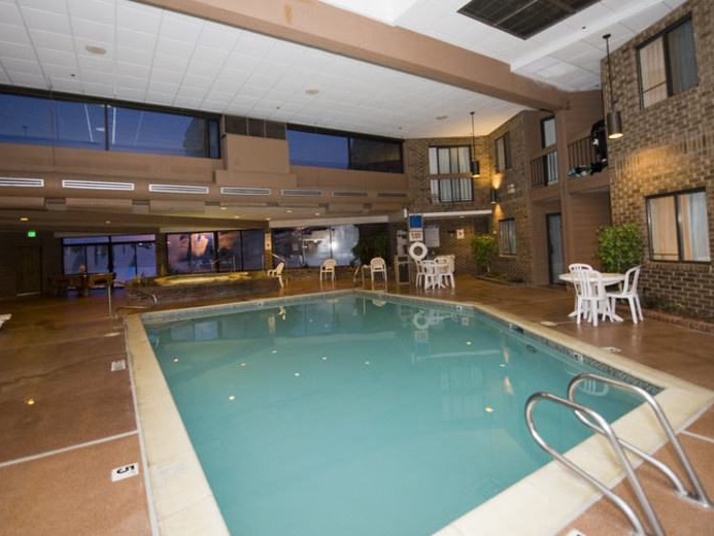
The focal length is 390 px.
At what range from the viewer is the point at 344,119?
32.8 feet

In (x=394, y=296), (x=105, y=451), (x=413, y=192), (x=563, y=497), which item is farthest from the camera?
(x=413, y=192)

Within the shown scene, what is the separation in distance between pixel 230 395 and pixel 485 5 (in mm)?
5861

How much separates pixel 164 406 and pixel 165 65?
5871 mm

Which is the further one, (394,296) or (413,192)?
(413,192)

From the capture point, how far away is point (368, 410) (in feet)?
12.1

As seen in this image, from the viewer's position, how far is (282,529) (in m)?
2.24

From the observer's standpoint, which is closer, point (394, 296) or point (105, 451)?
point (105, 451)

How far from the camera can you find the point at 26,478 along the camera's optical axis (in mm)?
2322

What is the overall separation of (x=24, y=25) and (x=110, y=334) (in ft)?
14.9

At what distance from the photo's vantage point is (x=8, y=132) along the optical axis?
276 inches

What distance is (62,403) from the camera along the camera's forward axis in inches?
136

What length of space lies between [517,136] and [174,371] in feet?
32.2

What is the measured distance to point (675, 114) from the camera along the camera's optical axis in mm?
5757

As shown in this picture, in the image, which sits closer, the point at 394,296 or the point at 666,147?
the point at 666,147

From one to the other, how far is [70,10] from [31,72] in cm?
250

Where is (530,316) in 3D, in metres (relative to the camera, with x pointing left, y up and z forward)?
(-2.76, -0.78, 6.34)

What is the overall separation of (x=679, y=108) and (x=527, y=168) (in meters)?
4.56

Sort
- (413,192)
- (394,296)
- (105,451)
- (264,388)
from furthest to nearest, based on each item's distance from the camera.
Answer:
(413,192)
(394,296)
(264,388)
(105,451)

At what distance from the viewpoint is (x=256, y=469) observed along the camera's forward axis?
2.84 meters

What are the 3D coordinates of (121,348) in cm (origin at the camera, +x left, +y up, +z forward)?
(325, -111, 537)

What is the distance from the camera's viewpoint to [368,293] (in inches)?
423

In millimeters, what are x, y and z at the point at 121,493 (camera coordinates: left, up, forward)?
(1302, -1241, 2153)
